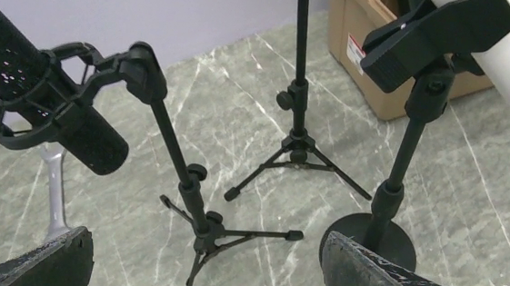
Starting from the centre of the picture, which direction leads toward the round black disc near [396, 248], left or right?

right

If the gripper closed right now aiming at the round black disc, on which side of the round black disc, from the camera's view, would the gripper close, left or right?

left

